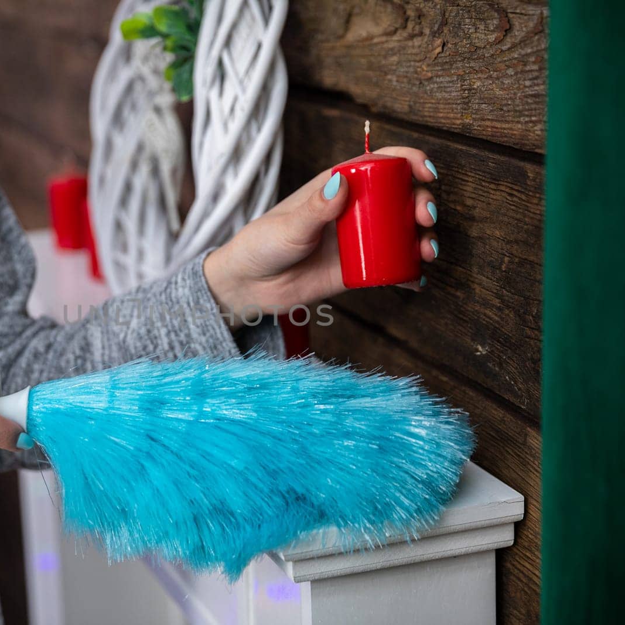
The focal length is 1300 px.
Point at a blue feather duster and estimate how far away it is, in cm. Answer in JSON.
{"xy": [245, 454], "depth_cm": 85.7}
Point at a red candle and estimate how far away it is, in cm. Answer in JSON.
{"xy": [378, 221], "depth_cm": 91.7}
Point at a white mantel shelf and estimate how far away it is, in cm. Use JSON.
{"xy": [446, 539], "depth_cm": 90.1}
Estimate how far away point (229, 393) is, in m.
0.88
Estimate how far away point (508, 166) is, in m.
0.89
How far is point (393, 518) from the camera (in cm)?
86.3
